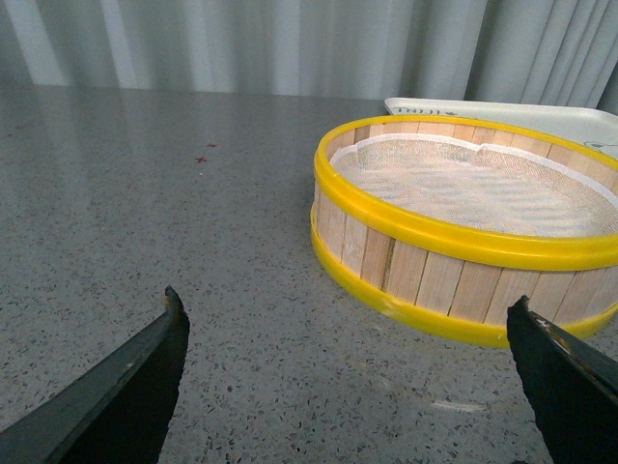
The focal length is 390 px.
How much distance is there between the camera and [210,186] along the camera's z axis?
36.6cm

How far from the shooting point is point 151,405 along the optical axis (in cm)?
8.1

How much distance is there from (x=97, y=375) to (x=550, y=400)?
94 millimetres

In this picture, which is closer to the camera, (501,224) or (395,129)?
(501,224)

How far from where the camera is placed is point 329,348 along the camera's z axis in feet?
0.665

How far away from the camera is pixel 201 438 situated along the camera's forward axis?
158 millimetres

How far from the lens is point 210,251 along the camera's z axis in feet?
0.895

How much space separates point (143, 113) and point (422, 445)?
58.5 centimetres

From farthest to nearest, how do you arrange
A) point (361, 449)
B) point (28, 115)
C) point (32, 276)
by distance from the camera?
point (28, 115) > point (32, 276) > point (361, 449)

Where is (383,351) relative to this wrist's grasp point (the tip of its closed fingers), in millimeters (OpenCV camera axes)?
(31, 38, 101)

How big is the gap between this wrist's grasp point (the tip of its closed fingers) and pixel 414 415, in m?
0.099

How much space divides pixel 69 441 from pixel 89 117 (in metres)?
0.598

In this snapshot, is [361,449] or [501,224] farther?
[501,224]

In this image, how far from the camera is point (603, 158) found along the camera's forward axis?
0.944ft

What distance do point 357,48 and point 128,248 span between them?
0.580 metres

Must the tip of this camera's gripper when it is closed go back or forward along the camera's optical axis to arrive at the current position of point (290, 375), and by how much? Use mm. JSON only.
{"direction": "forward", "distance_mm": 85}

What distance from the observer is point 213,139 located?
483 millimetres

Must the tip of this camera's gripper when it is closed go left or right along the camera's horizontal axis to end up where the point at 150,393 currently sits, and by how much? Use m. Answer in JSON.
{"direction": "left", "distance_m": 0.042}

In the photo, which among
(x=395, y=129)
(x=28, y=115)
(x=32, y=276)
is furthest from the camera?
(x=28, y=115)

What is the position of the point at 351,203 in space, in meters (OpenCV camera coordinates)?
(0.024, -0.019, 0.215)

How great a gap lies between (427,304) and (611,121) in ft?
2.175

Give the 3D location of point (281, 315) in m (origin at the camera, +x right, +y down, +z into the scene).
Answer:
(-0.016, 0.045, 0.222)

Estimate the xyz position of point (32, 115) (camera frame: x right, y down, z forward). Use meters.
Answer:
(-0.394, -0.174, 0.544)

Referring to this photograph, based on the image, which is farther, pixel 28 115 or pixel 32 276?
pixel 28 115

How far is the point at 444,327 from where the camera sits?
0.685ft

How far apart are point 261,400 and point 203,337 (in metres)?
0.051

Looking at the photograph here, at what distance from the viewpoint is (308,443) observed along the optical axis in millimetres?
159
